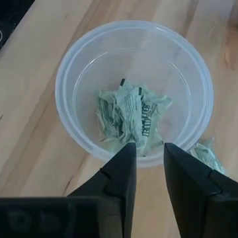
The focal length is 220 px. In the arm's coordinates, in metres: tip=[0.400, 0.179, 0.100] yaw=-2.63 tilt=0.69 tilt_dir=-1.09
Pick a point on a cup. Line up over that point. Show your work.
Cup: at (122, 59)
Going straight down, the gripper lands at: (149, 160)
Gap right in the picture: about -0.019 m
Gap up in the picture: about 0.090 m
Picture right, in the arm's axes = (cos(yaw), sin(yaw)) = (cos(-2.63), sin(-2.63)) = (-0.872, -0.490)
Picture up, in the arm's axes = (-sin(yaw), cos(yaw)) = (0.490, -0.872)
Move = gap right * picture right + gap up * picture up = -0.019 * (-0.872, -0.490) + 0.090 * (0.490, -0.872) = (0.061, -0.069) m
Target = tip + move = (0.400, 0.179) + (0.061, -0.069) = (0.461, 0.110) m
Length of the move = sqrt(0.061^2 + (-0.069)^2) = 0.092 m
Already lined up (within 0.02 m)? 0.092 >= 0.02, so no
